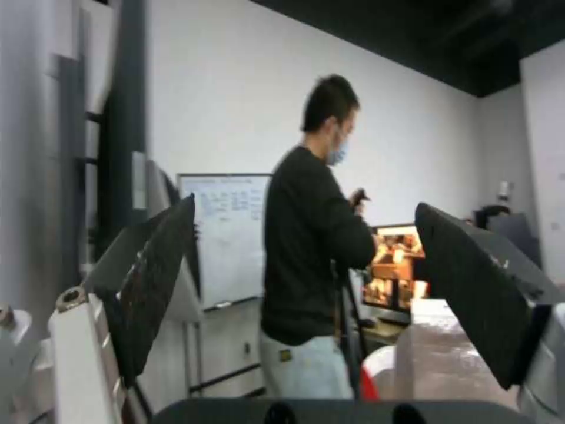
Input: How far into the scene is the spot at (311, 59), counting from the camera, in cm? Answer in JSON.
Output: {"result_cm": 331.6}
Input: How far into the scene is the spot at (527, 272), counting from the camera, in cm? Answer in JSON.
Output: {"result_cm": 8.2}
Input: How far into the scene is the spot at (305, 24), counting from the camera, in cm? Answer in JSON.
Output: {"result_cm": 326.9}
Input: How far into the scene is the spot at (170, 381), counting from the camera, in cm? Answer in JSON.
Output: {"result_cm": 246.6}
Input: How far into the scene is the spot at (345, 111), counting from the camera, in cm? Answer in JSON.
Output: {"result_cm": 109.9}
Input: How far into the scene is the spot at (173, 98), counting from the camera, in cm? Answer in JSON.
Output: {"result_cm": 258.9}
